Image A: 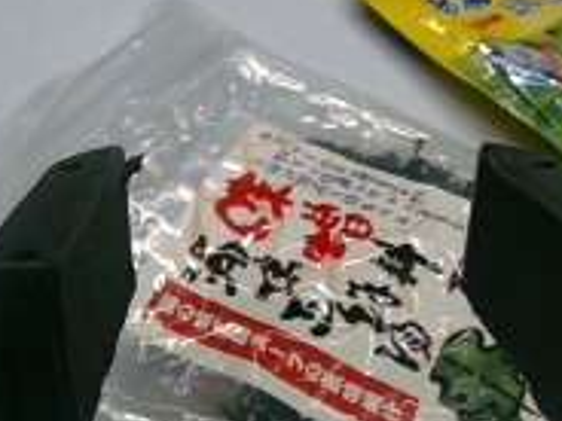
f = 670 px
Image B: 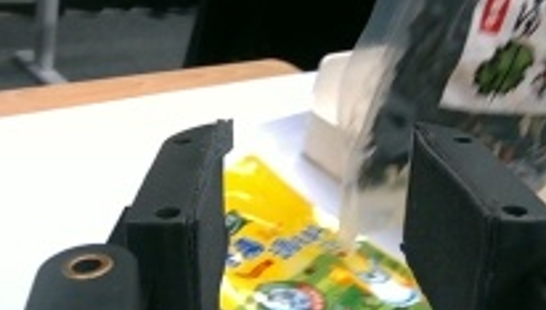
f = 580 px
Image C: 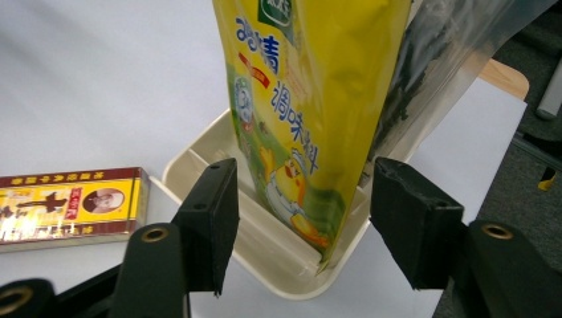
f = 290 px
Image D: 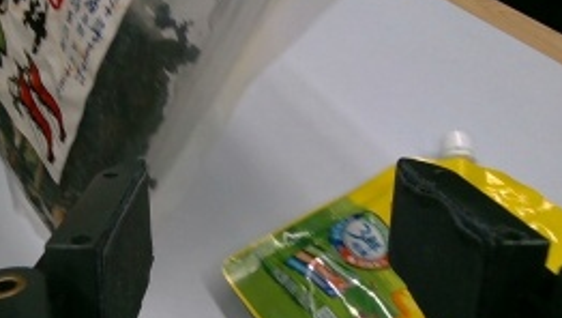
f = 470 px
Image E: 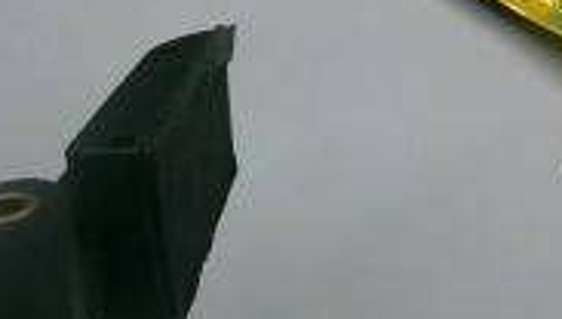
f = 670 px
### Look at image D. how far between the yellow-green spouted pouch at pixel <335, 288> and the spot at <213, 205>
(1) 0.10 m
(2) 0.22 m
(1) 0.10 m

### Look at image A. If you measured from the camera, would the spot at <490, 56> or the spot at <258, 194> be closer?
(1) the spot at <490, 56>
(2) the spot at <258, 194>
(2) the spot at <258, 194>

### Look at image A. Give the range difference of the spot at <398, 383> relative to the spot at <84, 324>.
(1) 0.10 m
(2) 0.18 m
(1) 0.10 m

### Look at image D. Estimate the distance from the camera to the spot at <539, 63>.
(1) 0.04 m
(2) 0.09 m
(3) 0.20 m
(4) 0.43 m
(4) 0.43 m

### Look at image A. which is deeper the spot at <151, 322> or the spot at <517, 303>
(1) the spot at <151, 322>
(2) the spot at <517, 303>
(1) the spot at <151, 322>

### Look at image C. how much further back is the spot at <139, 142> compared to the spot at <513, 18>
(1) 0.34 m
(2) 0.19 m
(2) 0.19 m

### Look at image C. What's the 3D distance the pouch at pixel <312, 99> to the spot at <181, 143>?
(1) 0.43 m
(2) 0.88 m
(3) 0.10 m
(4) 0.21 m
(4) 0.21 m

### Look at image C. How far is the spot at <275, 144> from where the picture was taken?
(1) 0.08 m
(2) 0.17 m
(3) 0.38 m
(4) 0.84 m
(2) 0.17 m

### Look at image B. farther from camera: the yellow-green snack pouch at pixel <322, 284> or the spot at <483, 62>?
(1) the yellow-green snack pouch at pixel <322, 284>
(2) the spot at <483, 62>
(1) the yellow-green snack pouch at pixel <322, 284>

